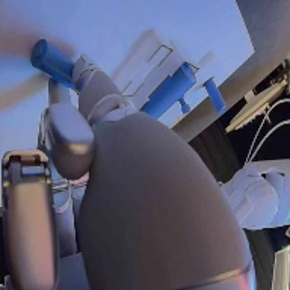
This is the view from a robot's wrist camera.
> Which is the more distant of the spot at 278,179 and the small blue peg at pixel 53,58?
My answer is the spot at 278,179.
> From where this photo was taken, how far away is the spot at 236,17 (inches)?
Its depth is about 8.2 in.
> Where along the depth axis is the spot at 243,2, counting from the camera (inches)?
7.5 in or so.
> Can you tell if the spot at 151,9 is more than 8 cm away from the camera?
Yes
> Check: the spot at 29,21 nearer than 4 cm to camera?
No
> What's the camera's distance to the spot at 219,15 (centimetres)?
I'd estimate 18.4 cm.
